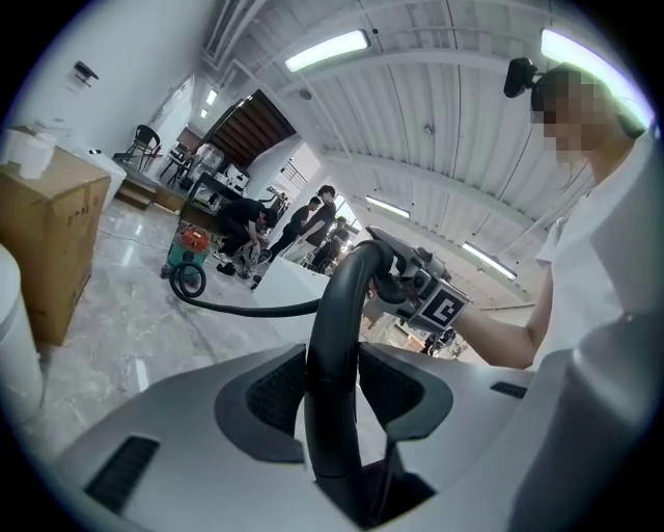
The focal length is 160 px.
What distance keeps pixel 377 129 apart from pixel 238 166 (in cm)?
308.8

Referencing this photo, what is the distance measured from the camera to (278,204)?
12.108 feet

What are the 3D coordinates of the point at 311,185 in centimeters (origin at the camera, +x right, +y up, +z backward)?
(-46.0, 204.5, -359.0)

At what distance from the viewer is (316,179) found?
356.1cm

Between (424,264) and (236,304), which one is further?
(236,304)

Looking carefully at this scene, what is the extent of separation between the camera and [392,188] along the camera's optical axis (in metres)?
3.072

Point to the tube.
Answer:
[335, 353]

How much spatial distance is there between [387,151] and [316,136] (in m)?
1.649

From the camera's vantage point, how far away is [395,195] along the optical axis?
3267mm

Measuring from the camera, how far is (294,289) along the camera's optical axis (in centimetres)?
149.2

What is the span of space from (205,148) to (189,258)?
315.9 centimetres

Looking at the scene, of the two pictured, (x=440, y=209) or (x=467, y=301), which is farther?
(x=440, y=209)

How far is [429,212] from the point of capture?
2919mm

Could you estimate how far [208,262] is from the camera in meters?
1.615

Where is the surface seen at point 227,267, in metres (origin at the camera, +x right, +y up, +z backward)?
(-1.263, 0.011, -1.733)

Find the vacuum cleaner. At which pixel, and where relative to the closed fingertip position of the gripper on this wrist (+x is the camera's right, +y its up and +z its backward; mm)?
(189, 250), offset (-1113, 191, -872)

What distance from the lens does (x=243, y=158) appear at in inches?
141.66

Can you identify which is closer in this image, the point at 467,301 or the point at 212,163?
the point at 467,301

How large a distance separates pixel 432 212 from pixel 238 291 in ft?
12.012
